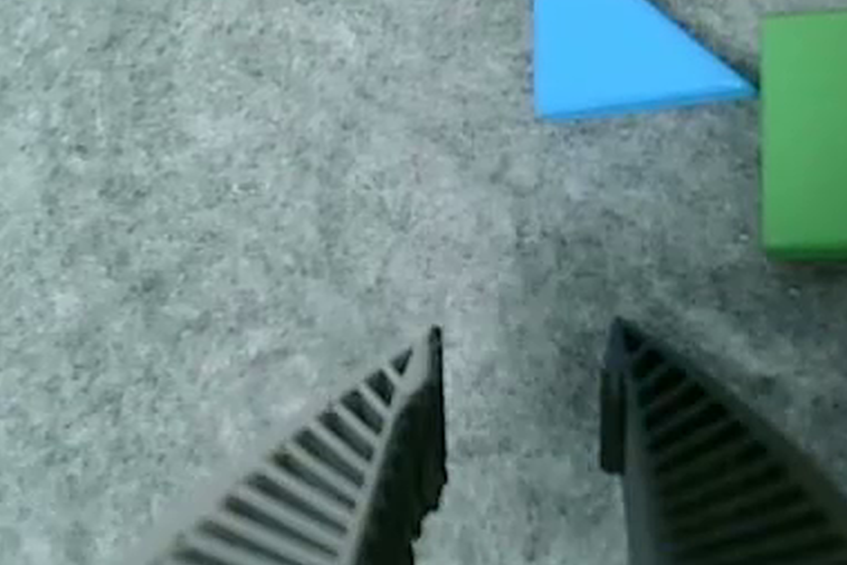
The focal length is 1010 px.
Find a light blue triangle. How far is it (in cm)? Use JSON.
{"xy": [608, 56], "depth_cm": 14.4}
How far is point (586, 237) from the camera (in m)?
0.142
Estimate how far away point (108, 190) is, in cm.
16.4
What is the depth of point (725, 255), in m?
0.136
